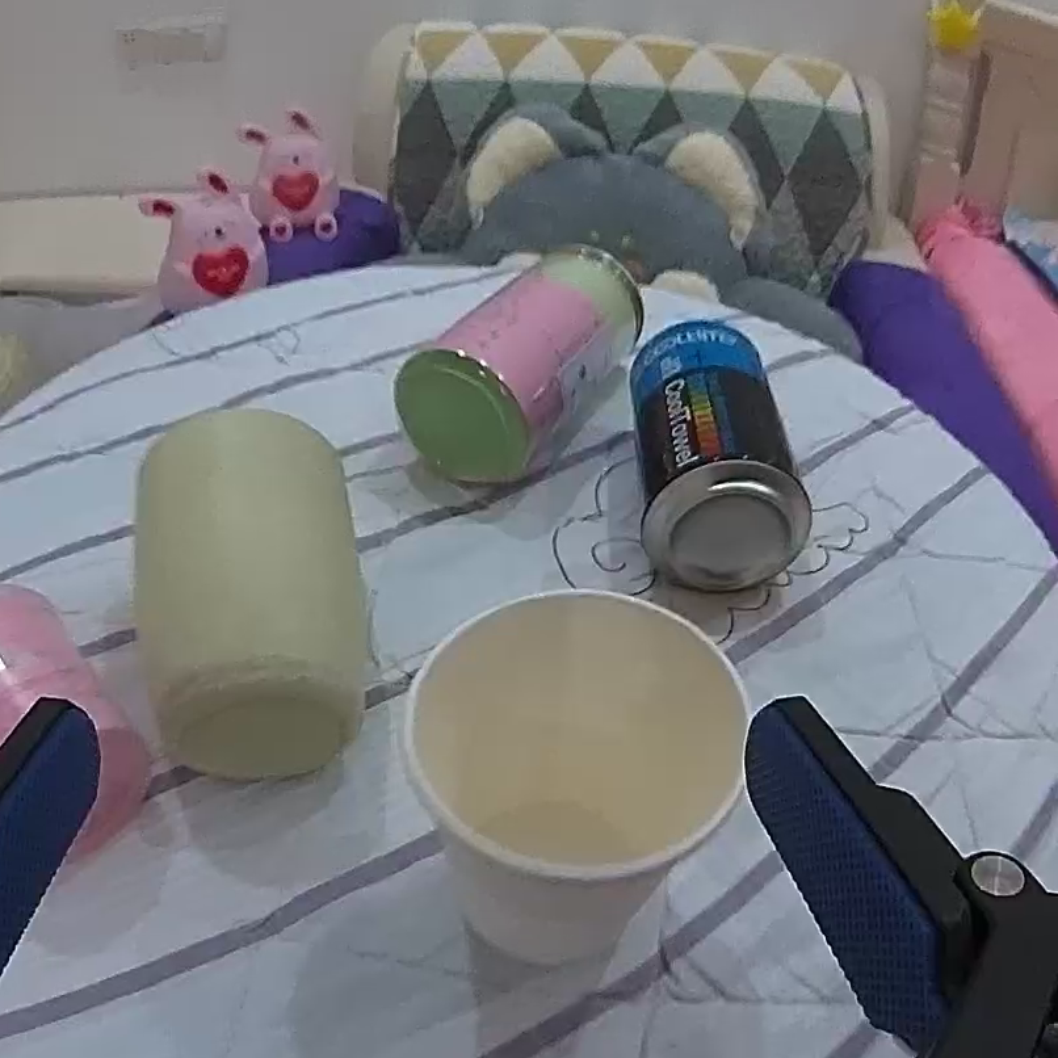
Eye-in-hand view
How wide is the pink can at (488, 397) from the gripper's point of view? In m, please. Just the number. 0.061
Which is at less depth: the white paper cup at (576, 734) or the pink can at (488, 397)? white paper cup
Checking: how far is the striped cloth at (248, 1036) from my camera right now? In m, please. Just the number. 0.171
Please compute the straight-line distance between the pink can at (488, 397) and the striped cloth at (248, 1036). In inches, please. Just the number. 9.5
